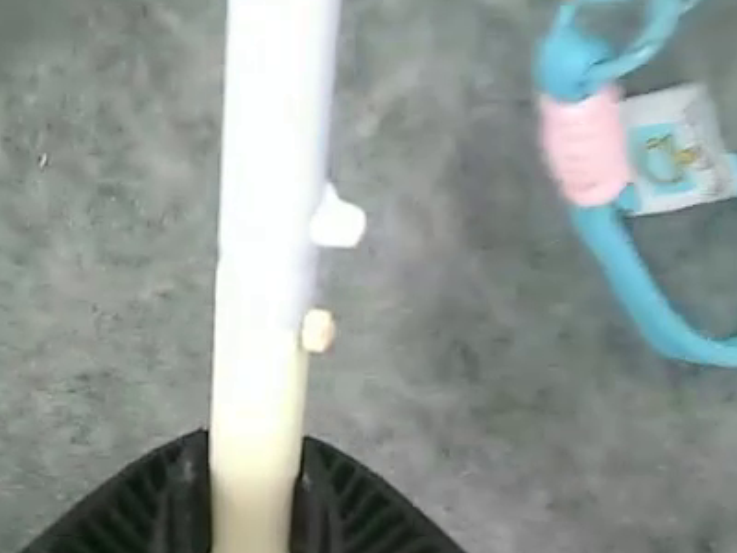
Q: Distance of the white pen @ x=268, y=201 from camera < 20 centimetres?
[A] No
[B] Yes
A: B
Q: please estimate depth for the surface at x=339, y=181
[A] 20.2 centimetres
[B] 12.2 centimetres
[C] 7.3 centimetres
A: A
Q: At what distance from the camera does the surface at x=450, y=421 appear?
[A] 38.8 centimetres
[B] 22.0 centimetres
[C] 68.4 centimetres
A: B
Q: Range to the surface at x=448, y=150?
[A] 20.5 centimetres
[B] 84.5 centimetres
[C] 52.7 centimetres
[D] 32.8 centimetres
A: A
